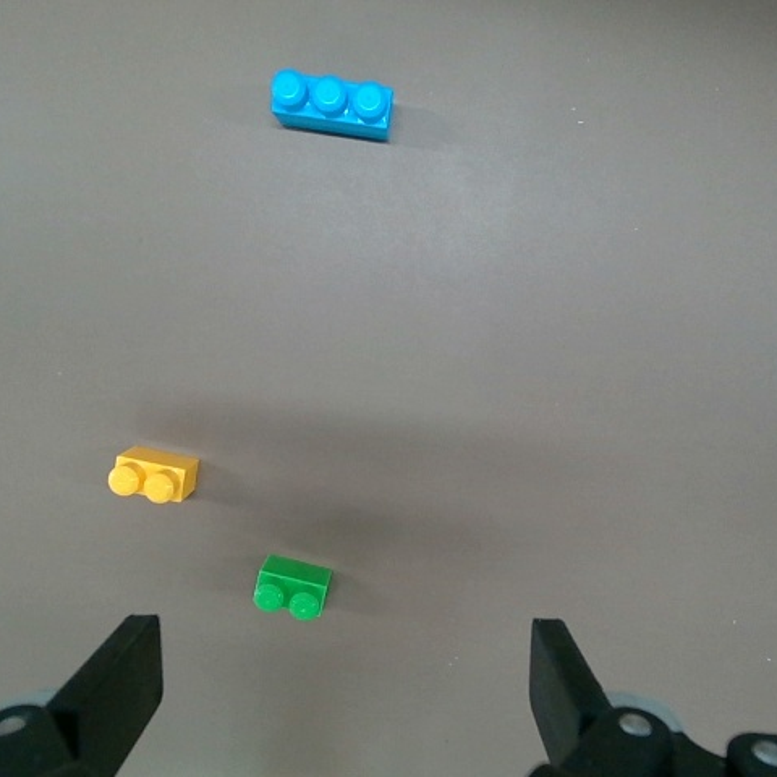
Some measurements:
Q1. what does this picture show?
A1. it shows a blue, a yellow and a green toy brick on a grey surface, with black gripper fingers at the bottom edge.

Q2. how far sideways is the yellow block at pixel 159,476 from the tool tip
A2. left by 0.187 m

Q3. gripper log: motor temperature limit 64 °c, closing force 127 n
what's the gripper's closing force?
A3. 127 n

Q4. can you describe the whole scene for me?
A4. three toy building bricks lie spread out on a plain grey surface: a blue one near the top, and a yellow one and a green one lower down on the left. two black gripper fingers poke in from the bottom corners. there are soft shadows on the surface and a few tiny pale specks.

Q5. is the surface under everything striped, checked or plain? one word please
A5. plain

